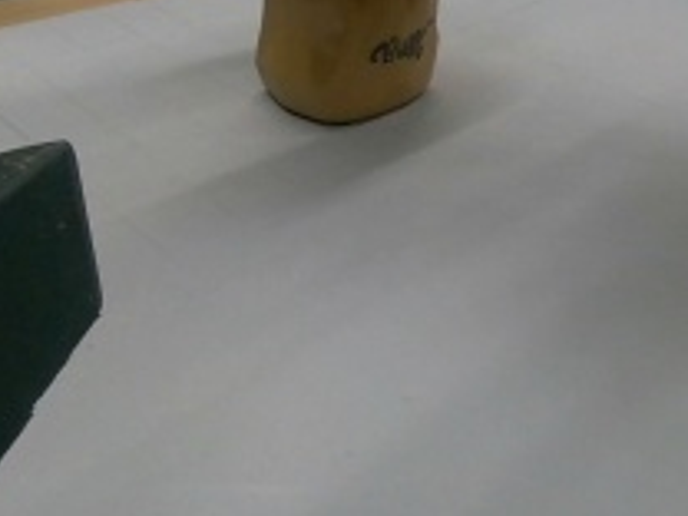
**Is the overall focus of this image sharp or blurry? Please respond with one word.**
Blurry

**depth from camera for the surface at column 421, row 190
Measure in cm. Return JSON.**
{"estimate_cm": 28.0}

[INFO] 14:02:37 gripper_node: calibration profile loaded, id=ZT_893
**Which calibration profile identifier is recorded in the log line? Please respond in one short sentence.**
The recorded calibration profile identifier is ZT_893.

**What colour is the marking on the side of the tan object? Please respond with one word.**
Black

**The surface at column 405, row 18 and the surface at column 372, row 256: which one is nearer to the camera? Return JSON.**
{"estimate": "surface at column 372, row 256"}

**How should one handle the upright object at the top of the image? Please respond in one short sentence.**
It should be gripped gently by its sides and kept upright.

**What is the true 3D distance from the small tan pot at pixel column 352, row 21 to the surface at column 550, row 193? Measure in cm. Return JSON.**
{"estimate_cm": 10.7}

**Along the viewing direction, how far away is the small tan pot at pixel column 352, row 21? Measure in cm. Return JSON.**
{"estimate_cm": 28.9}

